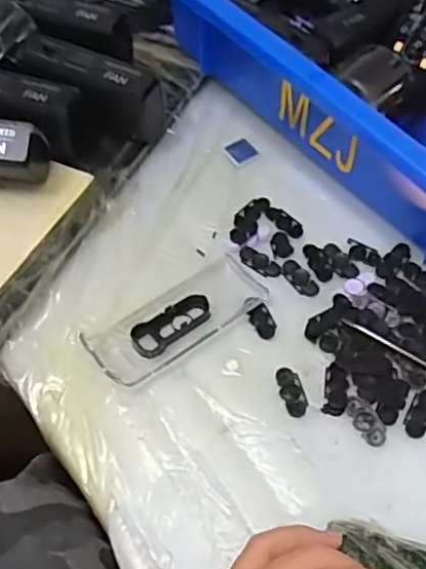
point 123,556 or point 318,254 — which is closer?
point 123,556

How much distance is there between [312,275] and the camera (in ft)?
1.309

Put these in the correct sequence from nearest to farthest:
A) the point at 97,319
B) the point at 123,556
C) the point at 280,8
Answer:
the point at 123,556 → the point at 97,319 → the point at 280,8

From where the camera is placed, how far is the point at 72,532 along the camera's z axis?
0.334 m

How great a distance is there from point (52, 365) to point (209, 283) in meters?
0.106

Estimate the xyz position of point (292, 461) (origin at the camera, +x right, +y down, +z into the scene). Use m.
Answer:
(0.041, 0.092, 0.326)

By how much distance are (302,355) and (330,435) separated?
51 millimetres

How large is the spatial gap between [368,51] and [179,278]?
197 millimetres

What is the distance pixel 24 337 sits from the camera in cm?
37.9

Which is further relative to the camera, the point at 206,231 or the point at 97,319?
the point at 206,231

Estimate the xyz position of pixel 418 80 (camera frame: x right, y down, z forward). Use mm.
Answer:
(136, -133, 445)

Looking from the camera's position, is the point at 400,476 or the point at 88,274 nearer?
the point at 400,476

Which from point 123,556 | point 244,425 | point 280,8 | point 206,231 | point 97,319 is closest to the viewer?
point 123,556

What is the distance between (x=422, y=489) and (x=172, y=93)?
1.115ft

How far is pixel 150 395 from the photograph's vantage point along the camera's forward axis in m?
0.348

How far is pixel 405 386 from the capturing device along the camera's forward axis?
347 millimetres

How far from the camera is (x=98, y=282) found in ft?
1.305

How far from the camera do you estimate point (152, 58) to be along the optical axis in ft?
1.735

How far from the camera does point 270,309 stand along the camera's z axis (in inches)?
15.14

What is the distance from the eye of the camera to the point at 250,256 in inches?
16.18

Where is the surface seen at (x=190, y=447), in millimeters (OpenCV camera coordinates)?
(-12, 86, 333)

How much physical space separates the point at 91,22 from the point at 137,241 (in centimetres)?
18.0

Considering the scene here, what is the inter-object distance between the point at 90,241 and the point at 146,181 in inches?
2.56
